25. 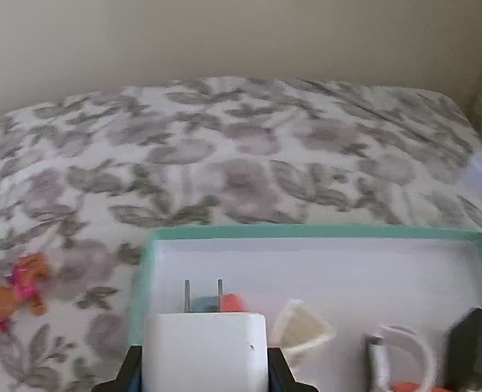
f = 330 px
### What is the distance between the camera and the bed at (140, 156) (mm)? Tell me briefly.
It's roughly 349 mm from the lens.

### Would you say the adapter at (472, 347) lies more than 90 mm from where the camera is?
Yes.

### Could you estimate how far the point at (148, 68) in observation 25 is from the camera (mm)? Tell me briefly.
Looks like 465 mm.

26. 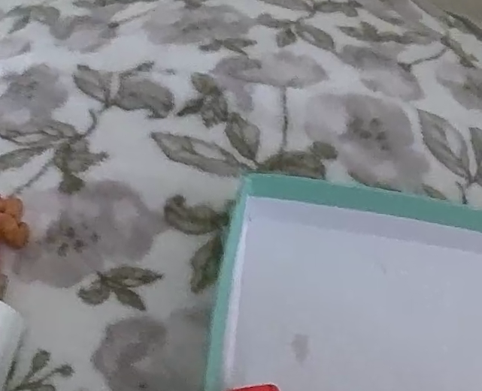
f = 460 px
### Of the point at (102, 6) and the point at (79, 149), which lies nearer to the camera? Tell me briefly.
The point at (79, 149), it seems.

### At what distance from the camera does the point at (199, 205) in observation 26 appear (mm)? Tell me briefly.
I'd say 227 mm.

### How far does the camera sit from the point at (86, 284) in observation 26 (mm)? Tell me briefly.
It's roughly 200 mm from the lens.

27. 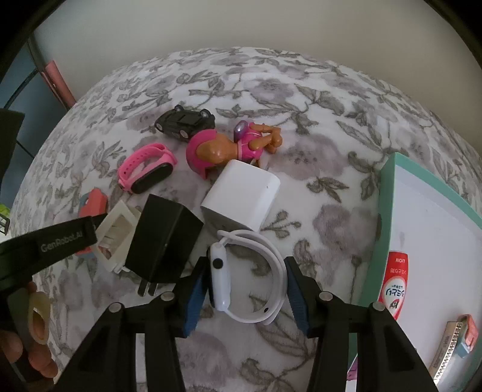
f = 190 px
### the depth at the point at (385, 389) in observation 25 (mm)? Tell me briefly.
Its depth is about 162 mm.

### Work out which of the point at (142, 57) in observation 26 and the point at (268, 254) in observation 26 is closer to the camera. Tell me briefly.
The point at (268, 254) in observation 26 is the nearer one.

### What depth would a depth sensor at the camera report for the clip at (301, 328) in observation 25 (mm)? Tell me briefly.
Depth: 179 mm.

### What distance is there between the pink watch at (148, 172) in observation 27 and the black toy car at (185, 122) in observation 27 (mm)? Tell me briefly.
About 59 mm apart.

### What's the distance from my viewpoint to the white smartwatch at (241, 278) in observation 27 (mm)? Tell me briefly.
Close to 125 mm.

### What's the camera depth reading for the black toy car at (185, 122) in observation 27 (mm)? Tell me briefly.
The depth is 157 mm.

